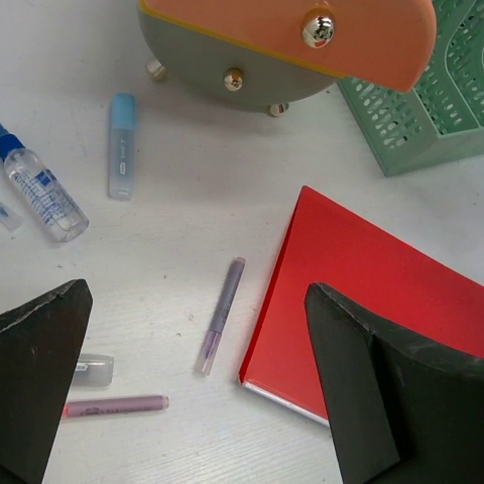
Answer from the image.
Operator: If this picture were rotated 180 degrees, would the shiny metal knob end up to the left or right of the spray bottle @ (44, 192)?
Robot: Left
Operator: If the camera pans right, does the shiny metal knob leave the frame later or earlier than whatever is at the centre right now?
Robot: Later
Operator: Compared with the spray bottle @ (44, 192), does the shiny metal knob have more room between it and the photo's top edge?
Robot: No
